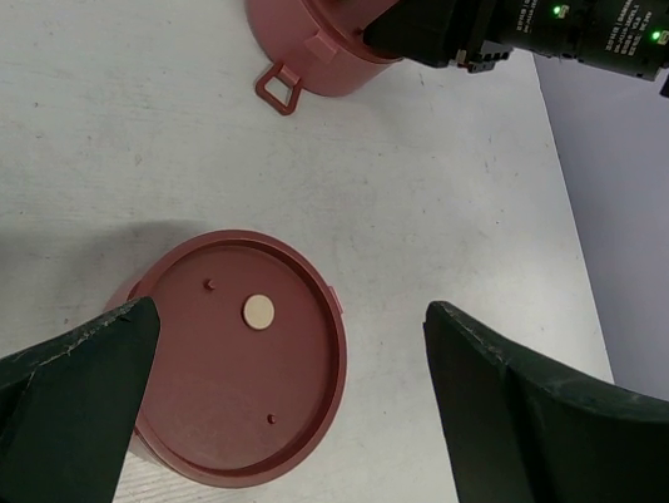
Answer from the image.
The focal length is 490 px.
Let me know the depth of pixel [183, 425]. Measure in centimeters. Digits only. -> 25.6
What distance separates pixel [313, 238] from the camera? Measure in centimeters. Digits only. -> 41.7
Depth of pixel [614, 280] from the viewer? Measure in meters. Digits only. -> 0.719
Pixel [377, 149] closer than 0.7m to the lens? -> yes
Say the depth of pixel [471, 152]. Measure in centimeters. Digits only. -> 59.0
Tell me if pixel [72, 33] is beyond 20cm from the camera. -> yes
